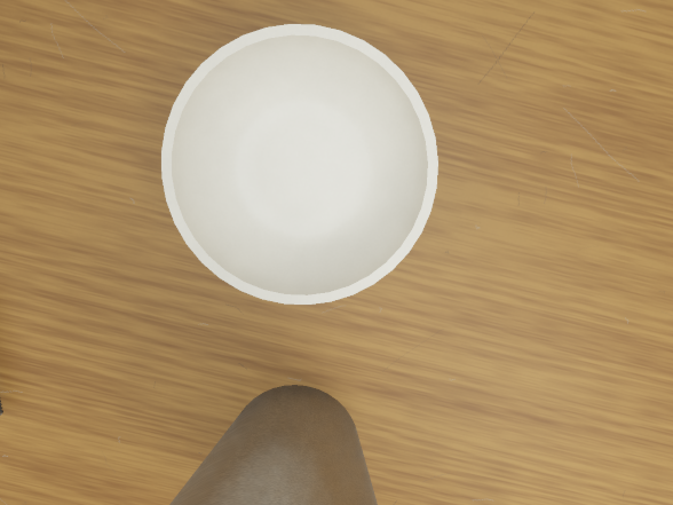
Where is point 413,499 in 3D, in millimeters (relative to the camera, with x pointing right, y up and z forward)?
(28, -90, 197)

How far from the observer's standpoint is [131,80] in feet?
0.58

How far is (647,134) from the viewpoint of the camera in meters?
0.18

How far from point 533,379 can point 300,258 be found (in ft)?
0.30

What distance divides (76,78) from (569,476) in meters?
0.22

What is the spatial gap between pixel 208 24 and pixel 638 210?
0.15 meters

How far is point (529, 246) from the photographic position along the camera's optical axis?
0.18 m

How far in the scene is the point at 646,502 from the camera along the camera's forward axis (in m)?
0.20

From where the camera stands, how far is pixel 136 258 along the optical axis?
18.7 centimetres

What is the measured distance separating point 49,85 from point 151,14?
41mm

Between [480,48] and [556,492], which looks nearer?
[480,48]

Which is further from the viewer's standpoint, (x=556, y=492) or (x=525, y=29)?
(x=556, y=492)

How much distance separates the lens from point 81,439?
19.7cm

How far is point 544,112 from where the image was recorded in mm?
177

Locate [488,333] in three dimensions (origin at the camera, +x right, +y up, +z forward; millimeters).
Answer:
(53, -28, 188)

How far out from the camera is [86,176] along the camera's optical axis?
7.21 inches
